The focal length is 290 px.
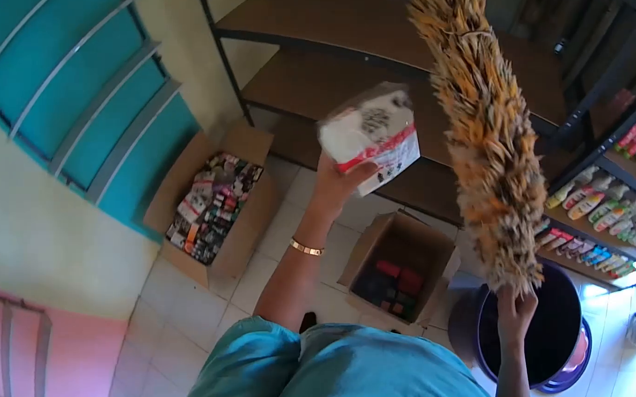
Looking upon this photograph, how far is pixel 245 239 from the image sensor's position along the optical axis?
1280 millimetres

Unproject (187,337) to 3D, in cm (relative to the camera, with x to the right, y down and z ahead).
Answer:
(-67.2, 67.4, 118.1)

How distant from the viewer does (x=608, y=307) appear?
0.941 meters

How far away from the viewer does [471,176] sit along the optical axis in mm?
276

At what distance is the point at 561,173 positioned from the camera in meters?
0.649

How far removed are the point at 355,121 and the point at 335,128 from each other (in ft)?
0.078

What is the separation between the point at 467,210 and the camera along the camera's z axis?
1.014ft

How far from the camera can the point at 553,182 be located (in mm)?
700

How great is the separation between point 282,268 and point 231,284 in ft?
3.438

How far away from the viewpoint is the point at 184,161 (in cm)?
133.9

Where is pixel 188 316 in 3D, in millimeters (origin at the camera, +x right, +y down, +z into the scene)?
(-671, 582, 1245)

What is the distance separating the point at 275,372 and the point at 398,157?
30.9 cm

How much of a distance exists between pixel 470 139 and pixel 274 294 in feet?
1.029

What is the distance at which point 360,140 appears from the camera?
33.2cm

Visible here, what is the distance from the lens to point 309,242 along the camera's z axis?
37.8 cm

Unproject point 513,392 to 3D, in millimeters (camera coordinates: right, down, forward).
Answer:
(267, 291, 267)
